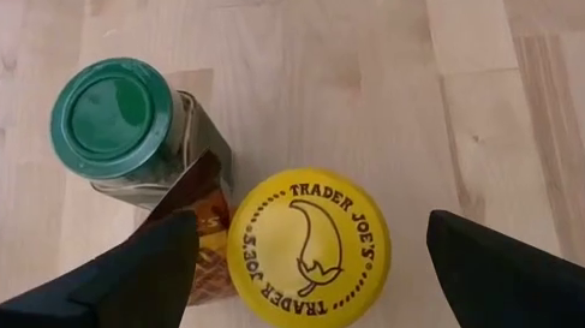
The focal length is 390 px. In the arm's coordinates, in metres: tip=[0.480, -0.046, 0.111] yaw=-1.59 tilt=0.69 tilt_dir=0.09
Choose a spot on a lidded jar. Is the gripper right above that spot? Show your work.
Lidded jar: pixel (308, 250)
Where the gripper would land: (311, 235)
Offset right in the image ≈ -0.001 m
Offset up in the image ≈ -0.005 m
Image right, in the arm's axes = (cos(yaw), sin(yaw)) = (cos(-1.59), sin(-1.59)) = (-0.019, -1.000)
Image up, in the arm's axes = (-sin(yaw), cos(yaw)) = (1.000, -0.019)
Move = offset right × image right + offset up × image up = -0.001 × (-0.019, -1.000) + (-0.005) × (1.000, -0.019) = (-0.005, 0.001) m
New position = tip + move = (0.480, -0.046) + (-0.005, 0.001) = (0.475, -0.045) m
Length of the move = √((-0.005)² + 0.001²) = 0.005 m
Lined up (within 0.02 m)? 0.005 < 0.02, so yes
